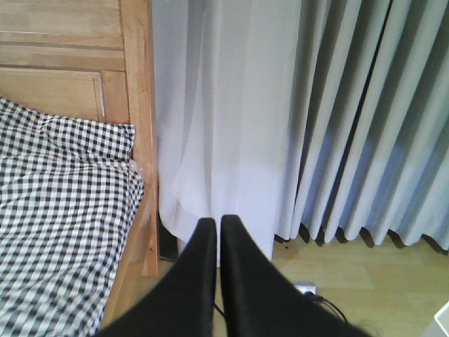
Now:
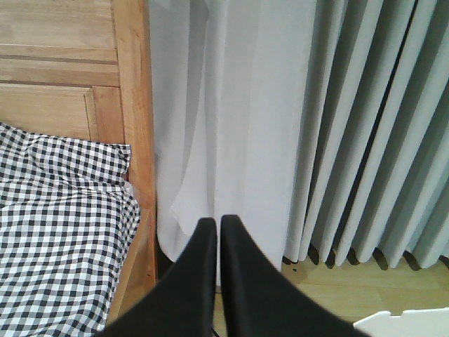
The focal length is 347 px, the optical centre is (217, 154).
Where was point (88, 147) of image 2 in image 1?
[97, 127]
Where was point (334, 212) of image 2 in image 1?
[322, 192]
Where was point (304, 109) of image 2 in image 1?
[293, 94]
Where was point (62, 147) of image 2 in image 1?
[73, 126]
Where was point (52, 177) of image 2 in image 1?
[65, 153]
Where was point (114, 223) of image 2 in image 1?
[121, 192]
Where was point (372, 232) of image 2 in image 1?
[358, 212]
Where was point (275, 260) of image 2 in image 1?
[267, 234]
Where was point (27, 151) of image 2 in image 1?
[42, 129]
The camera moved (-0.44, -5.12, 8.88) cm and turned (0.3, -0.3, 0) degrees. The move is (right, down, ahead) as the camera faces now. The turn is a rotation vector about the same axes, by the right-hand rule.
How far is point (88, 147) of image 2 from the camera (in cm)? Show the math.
Same point in image 1: (97, 127)
Lens distortion: small
With the camera's turn undone = (97, 127) rotated by (-0.3, 0.3, 0) degrees = (99, 129)
Parallax in y = 129 - 147 = -18 px
Pixels from centre = 129 - 154 = -25 px
Depth = (focal length * move down - pixels from centre * move ahead) / parallax = (347 * (-5.12) - (-25) * 8.88) / (-18) = (-1776.64 - (-222)) / (-18) = -1554.64 / (-18) = 86.4 cm
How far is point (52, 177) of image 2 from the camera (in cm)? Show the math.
Same point in image 1: (65, 153)
Lens distortion: small
With the camera's turn undone = (65, 153) rotated by (-0.3, 0.3, 0) degrees = (67, 155)
Parallax in y = 155 - 177 = -22 px
Pixels from centre = 155 - 154 = 1 px
Depth = (focal length * move down - pixels from centre * move ahead) / parallax = (347 * (-5.12) - 1 * 8.88) / (-22) = (-1776.64 - 8.88) / (-22) = -1785.52 / (-22) = 81.2 cm
